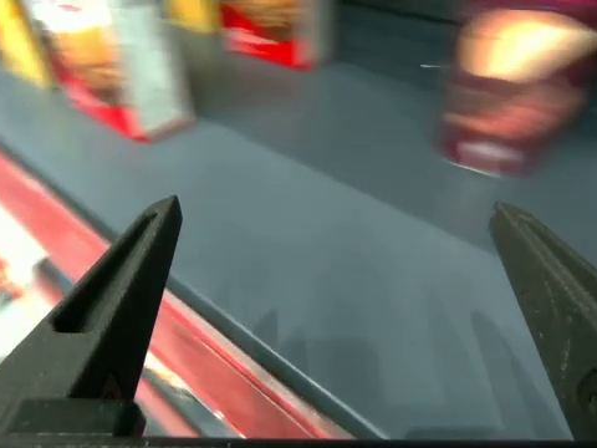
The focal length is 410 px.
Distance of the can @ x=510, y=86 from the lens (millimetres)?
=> Roughly 257 mm from the viewpoint.
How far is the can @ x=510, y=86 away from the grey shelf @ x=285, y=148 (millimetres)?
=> Looks like 152 mm.
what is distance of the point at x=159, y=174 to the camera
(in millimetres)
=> The camera is 273 mm from the point at x=159, y=174.
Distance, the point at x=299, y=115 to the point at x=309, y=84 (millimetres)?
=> Around 53 mm, point to point.
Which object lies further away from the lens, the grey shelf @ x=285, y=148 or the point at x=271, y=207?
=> The grey shelf @ x=285, y=148 is more distant.
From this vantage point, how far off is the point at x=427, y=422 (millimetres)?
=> I'd say 156 mm.
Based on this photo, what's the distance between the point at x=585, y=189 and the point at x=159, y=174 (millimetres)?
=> Close to 270 mm.
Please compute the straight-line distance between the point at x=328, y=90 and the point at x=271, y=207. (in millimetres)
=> Estimated: 151 mm.
